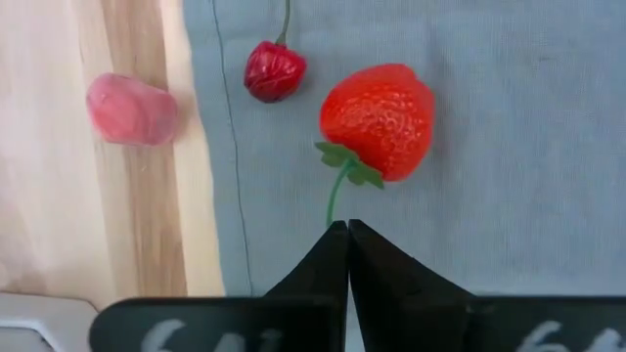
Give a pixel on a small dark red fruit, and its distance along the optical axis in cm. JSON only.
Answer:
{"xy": [274, 71], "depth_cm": 11.0}

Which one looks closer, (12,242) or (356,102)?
(356,102)

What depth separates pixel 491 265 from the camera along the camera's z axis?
0.416 feet

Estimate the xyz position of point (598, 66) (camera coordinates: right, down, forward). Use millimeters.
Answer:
(97, -38, 108)

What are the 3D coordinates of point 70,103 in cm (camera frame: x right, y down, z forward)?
(-11.5, -3.6, 14.7)

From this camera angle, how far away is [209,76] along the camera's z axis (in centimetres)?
13.2

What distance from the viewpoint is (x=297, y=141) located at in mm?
131

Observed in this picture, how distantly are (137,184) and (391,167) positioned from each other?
0.120m

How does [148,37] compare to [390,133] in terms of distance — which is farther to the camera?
[148,37]

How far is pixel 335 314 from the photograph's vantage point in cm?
3.7

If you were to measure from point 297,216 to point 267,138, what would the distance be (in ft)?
0.117

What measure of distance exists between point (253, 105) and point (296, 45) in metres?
0.029

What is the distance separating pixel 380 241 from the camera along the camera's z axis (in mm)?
88

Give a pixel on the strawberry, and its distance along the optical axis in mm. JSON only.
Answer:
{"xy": [380, 118], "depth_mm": 93}

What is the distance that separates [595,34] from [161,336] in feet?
0.485

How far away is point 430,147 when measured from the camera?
122 millimetres

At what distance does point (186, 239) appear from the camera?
15.0 centimetres

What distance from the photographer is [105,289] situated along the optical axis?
6.51 inches

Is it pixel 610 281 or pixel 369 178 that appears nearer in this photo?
pixel 369 178
